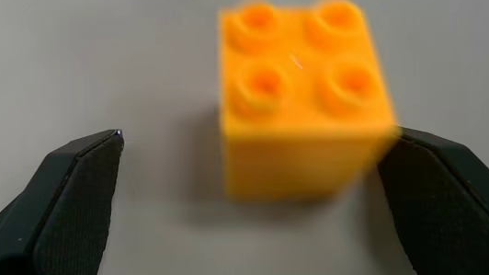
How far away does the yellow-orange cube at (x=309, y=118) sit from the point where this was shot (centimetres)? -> The camera is 7cm from the yellow-orange cube at (x=309, y=118).
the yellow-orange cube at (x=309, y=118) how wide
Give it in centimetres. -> It's about 3cm across.
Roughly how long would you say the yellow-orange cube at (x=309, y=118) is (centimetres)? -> Around 5cm long.
